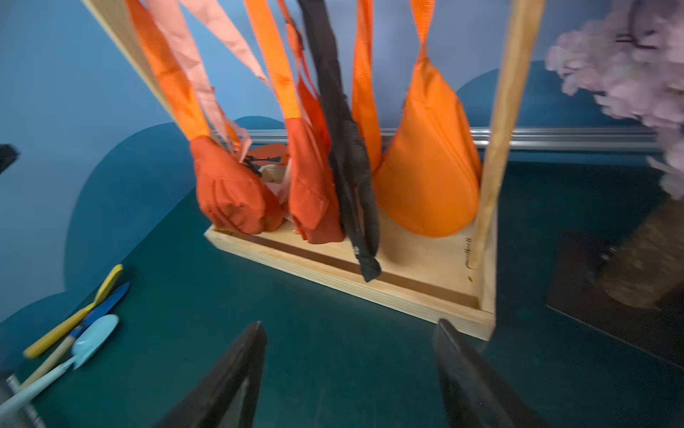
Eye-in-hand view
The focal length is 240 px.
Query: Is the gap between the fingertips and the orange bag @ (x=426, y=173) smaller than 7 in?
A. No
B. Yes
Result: A
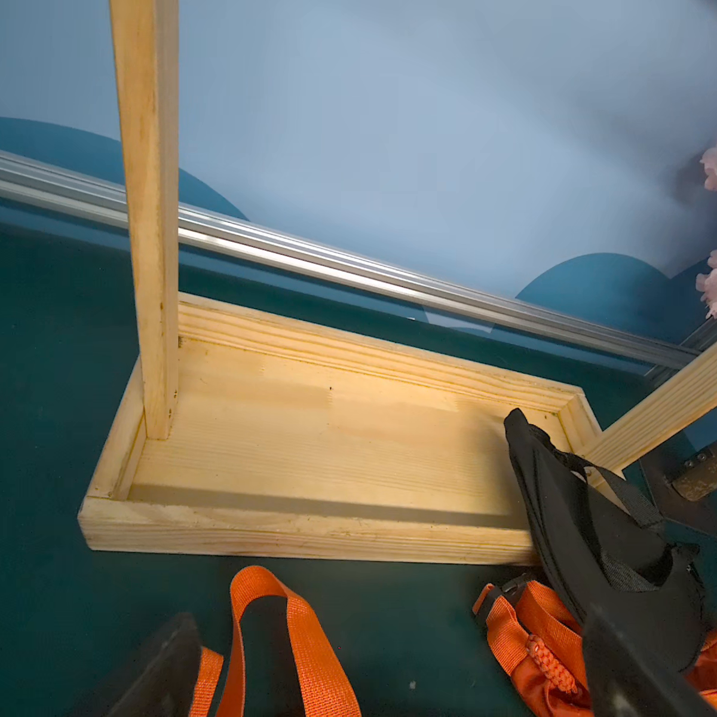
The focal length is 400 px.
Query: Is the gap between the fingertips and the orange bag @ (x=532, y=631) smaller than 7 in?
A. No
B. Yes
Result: A
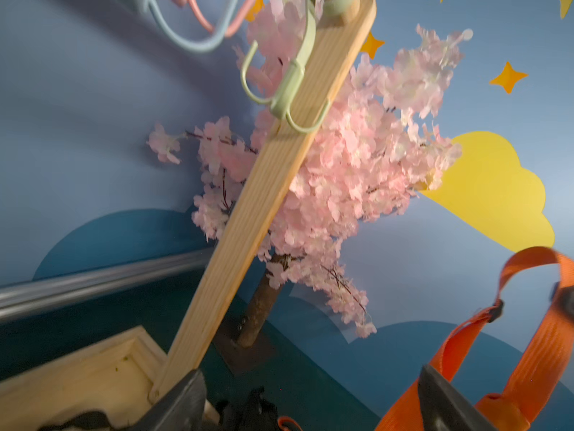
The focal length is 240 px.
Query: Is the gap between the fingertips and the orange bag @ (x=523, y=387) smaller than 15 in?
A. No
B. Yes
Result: B
